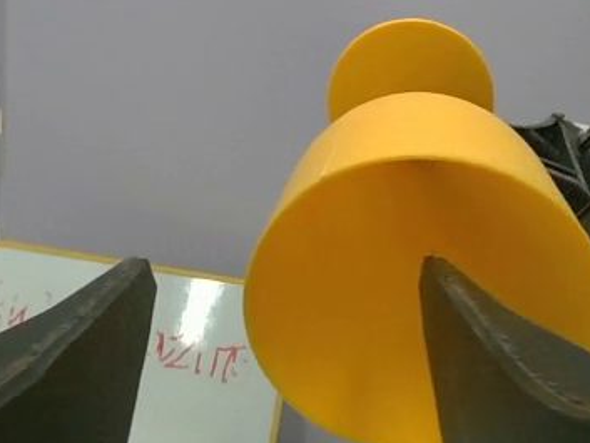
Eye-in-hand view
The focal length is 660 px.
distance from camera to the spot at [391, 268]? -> 16.2cm
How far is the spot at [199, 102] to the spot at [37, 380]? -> 64.9cm
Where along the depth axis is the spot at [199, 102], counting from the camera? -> 71.6cm
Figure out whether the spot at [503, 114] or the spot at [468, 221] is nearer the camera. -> the spot at [468, 221]
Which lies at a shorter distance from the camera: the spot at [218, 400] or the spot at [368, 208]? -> the spot at [368, 208]
